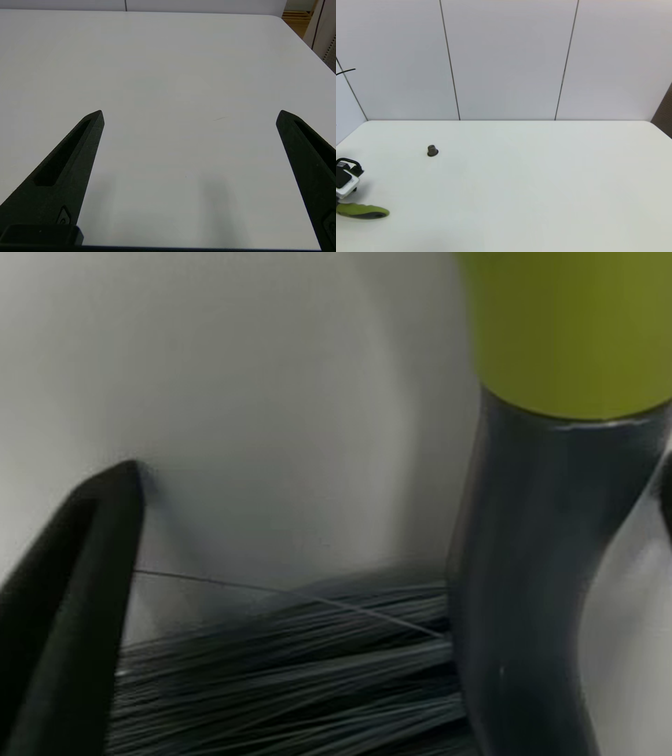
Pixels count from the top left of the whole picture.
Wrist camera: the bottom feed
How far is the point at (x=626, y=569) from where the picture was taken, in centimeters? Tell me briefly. The camera sees the point at (x=626, y=569) at a depth of 13.4 centimeters.
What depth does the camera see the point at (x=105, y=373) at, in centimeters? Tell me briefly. The point at (x=105, y=373) is at a depth of 11.3 centimeters.
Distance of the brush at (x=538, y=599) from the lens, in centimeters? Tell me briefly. The depth of the brush at (x=538, y=599) is 9.7 centimeters.
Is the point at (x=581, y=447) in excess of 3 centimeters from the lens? Yep
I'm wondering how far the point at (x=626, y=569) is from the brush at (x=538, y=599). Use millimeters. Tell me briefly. The brush at (x=538, y=599) and the point at (x=626, y=569) sit about 43 millimeters from each other.
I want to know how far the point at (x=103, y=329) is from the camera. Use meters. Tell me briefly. Relative to the camera, the point at (x=103, y=329) sits at a depth of 0.109 meters.
